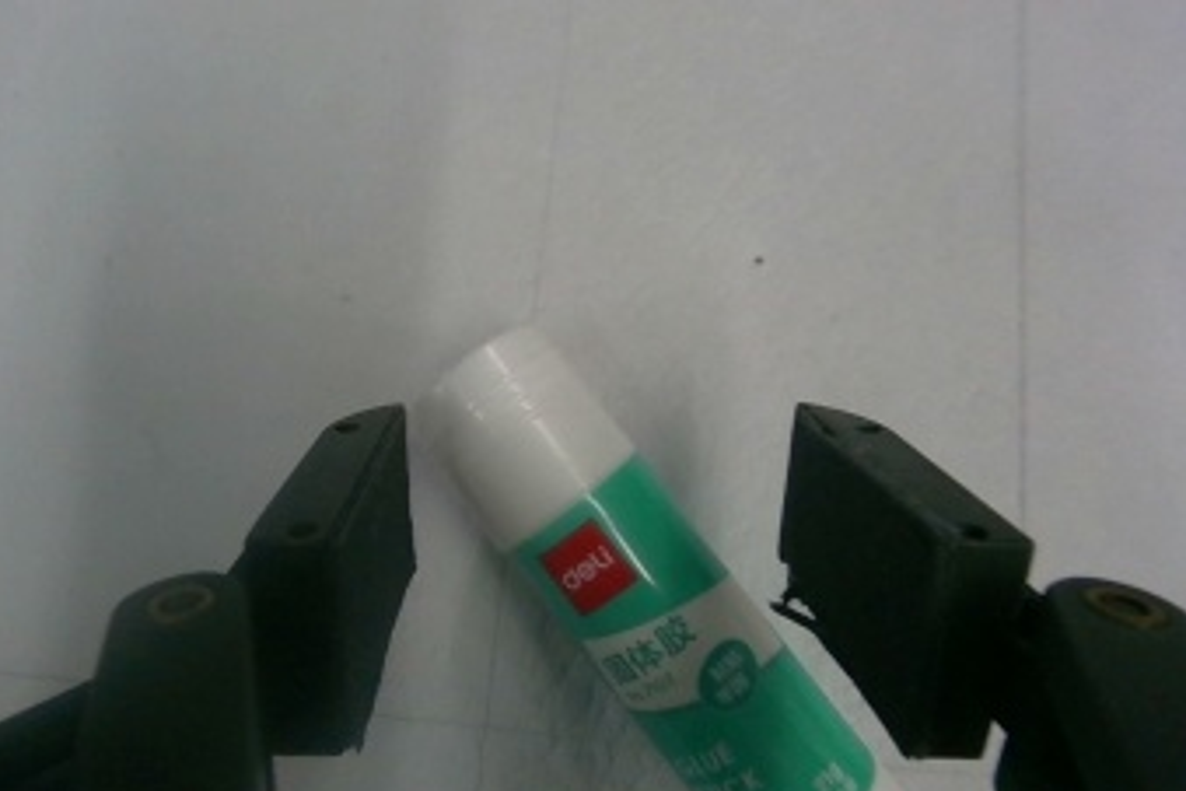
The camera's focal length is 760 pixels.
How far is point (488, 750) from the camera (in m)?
0.12
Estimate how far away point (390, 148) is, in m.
0.14
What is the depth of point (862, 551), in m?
0.08
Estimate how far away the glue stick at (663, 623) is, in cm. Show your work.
Actual size: about 2.3 cm
Opposite edges: (601, 672), (729, 574)
Size in the image = sqrt((729 - 601)^2 + (672 - 574)^2) = 161 px
Depth = focal length * actual size / size in the image = 760 * 2.3 / 161 = 10.9 cm
